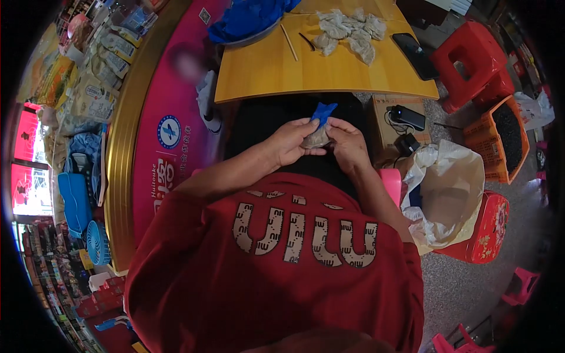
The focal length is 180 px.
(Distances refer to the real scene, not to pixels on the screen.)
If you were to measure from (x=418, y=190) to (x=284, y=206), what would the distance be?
2.921 ft

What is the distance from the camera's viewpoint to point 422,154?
0.414m

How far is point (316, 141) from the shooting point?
0.322 metres

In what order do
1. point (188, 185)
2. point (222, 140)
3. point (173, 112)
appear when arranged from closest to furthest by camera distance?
1. point (188, 185)
2. point (173, 112)
3. point (222, 140)

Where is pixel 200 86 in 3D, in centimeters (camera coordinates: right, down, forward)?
(-27.8, -27.2, 51.2)

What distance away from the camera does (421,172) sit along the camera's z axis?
0.403 metres

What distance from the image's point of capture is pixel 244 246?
0.514 feet

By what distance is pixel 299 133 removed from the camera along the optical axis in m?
0.309

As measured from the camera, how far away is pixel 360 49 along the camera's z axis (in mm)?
344

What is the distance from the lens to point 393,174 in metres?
0.326

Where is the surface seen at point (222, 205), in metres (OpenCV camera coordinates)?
(-0.071, 0.043, 0.197)

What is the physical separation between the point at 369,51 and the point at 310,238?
17.08 inches

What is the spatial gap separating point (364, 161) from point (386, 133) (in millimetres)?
487

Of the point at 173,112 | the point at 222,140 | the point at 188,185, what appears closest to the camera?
the point at 188,185

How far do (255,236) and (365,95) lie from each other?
3.045 feet

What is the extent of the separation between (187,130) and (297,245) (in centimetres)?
47.4

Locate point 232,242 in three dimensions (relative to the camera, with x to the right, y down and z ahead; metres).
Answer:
(-0.049, 0.070, 0.157)

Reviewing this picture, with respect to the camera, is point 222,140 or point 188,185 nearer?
point 188,185

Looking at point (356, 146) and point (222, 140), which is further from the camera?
point (222, 140)

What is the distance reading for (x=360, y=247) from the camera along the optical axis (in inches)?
6.75

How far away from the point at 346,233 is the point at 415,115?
0.739 meters

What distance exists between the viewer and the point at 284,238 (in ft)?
0.563
